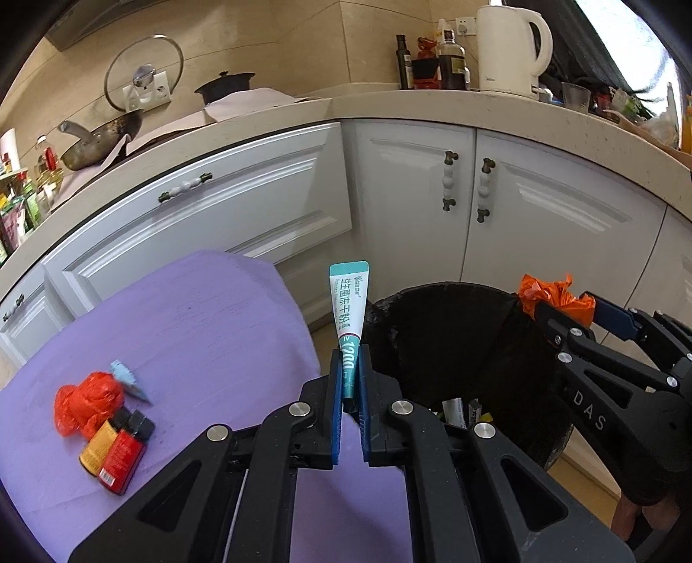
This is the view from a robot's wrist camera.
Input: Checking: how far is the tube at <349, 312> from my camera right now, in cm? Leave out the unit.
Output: 13.0
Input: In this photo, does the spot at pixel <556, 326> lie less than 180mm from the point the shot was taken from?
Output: Yes
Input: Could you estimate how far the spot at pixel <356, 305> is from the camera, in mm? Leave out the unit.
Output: 133
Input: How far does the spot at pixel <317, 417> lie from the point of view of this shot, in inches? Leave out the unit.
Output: 3.0
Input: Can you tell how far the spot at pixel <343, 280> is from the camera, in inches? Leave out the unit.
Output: 5.9
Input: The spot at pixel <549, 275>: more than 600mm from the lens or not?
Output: No
